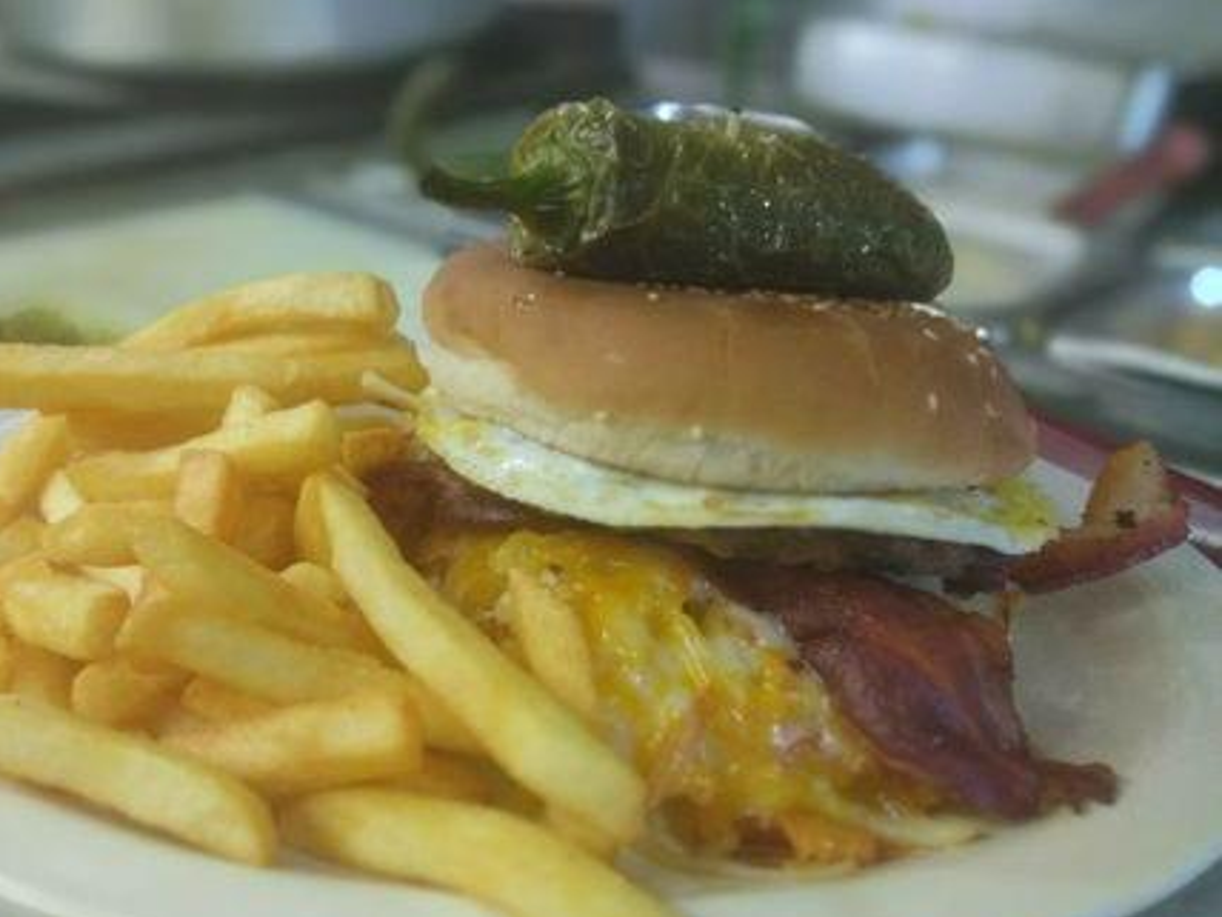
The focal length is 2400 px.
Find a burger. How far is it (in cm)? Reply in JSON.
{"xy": [758, 547], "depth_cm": 43.5}
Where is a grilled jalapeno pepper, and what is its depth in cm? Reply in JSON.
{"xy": [703, 207], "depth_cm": 43.6}
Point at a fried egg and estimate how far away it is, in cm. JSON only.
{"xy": [723, 509], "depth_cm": 42.5}
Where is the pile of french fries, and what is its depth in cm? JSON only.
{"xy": [269, 627], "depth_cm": 41.3}
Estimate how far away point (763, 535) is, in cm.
43.4
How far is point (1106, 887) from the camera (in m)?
0.383
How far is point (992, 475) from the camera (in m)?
0.442
